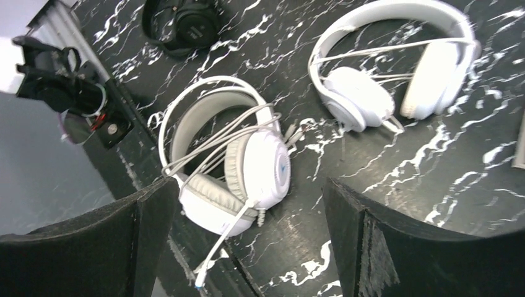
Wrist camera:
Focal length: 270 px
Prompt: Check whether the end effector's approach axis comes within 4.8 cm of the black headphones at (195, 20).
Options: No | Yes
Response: No

